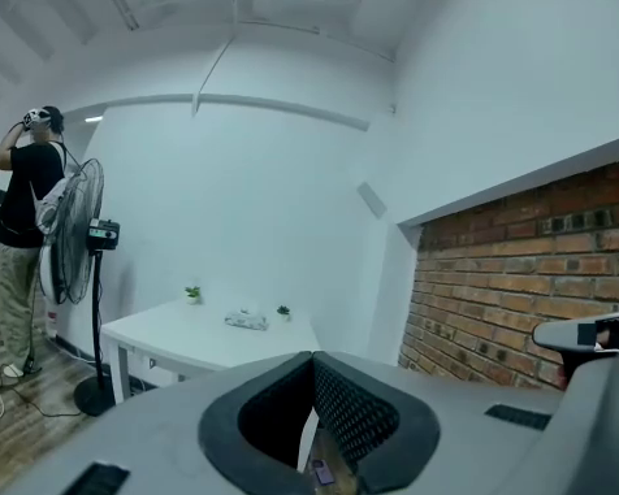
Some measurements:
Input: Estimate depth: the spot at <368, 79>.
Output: About 122.7 cm.
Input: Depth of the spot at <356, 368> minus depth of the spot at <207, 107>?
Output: About -103.7 cm.
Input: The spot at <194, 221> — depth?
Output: About 105.6 cm.
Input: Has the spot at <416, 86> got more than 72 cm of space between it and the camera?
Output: Yes.
